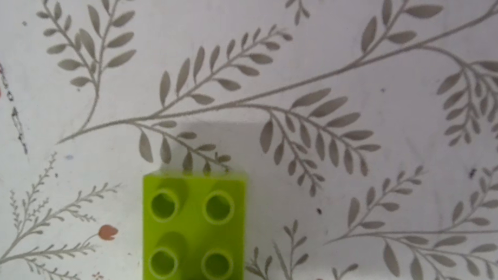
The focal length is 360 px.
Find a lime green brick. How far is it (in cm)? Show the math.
Pixel: (194, 208)
Endpoints: (143, 264), (243, 266)
Size in pixels = sqrt((243 - 143)^2 + (266 - 264)^2) = 100 px
Physical size ≈ 3.0 cm
Depth = focal length * physical size / size in pixels = 360 * 3.0 / 100 = 10.8 cm
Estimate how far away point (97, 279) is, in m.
0.136
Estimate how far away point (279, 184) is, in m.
0.127
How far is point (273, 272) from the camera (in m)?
0.130
